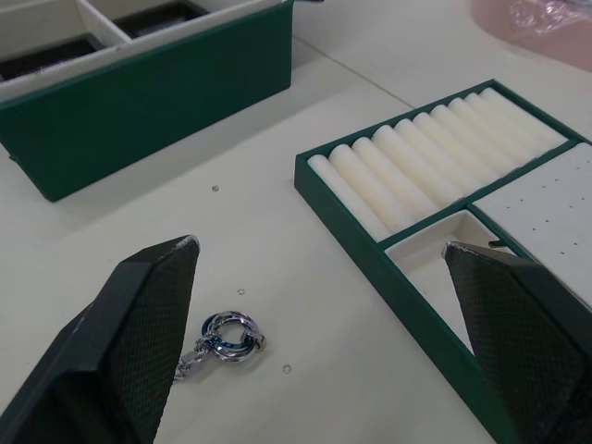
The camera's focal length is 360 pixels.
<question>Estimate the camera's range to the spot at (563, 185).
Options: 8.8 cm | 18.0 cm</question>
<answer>18.0 cm</answer>
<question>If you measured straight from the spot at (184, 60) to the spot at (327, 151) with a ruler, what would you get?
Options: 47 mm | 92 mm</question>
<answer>92 mm</answer>
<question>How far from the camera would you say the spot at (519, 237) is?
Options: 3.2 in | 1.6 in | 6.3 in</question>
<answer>6.3 in</answer>
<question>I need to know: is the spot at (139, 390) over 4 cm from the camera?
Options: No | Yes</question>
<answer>Yes</answer>
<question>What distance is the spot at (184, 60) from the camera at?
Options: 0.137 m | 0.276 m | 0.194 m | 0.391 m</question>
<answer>0.194 m</answer>
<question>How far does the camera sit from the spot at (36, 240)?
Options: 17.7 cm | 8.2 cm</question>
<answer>17.7 cm</answer>
